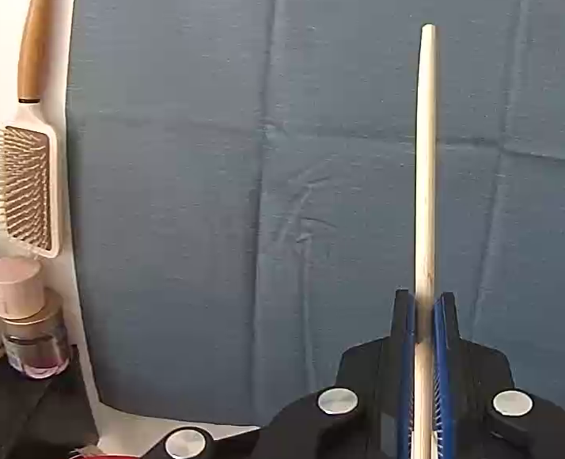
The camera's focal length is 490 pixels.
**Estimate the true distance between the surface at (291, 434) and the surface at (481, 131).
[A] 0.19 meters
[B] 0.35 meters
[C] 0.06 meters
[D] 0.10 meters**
B

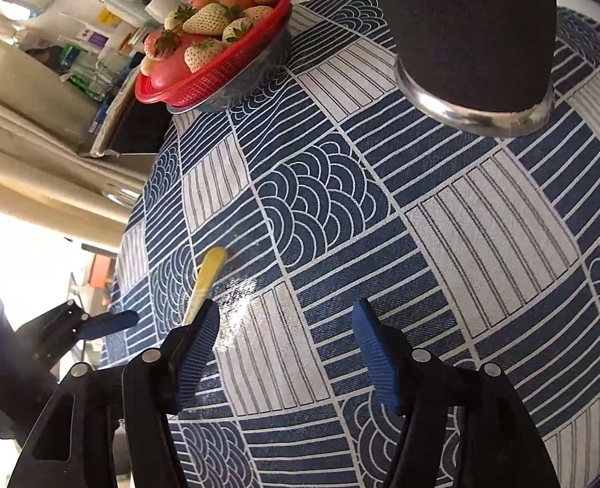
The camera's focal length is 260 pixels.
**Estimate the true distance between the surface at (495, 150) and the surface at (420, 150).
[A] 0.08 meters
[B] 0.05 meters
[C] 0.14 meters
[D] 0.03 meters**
B

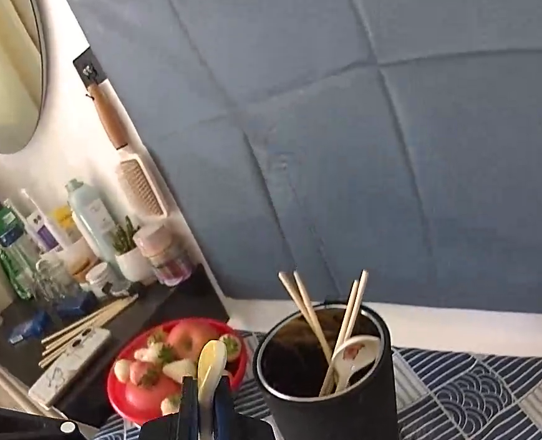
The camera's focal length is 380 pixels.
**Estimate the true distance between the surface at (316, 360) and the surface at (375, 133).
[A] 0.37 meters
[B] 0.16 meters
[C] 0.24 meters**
C

